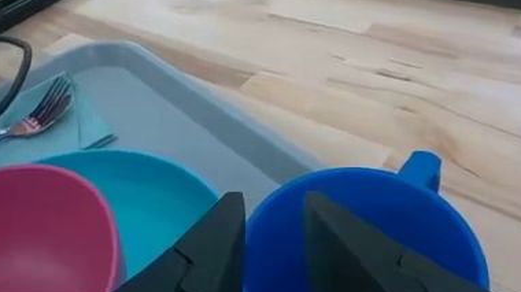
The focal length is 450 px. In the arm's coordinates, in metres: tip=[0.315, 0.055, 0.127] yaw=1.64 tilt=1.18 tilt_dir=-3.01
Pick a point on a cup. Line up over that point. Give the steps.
Cup: at (440, 235)
Going straight down, the gripper lands: below the image
Error right in the image ≈ 0.061 m
Error up in the image ≈ 0.031 m
Image right, in the arm's axes = (cos(yaw), sin(yaw)) = (cos(1.64), sin(1.64)) = (-0.069, 0.998)
Image up, in the arm's axes = (-sin(yaw), cos(yaw)) = (-0.998, -0.069)
Move = error right × image right + error up × image up = 0.061 × (-0.069, 0.998) + 0.031 × (-0.998, -0.069) = (-0.035, 0.059) m
Goal = tip + move = (0.315, 0.055) + (-0.035, 0.059) = (0.280, 0.114) m
Length of the move = √((-0.035)² + 0.059²) = 0.069 m
Already lined up (within 0.02 m)? 0.069 ≥ 0.02, so no
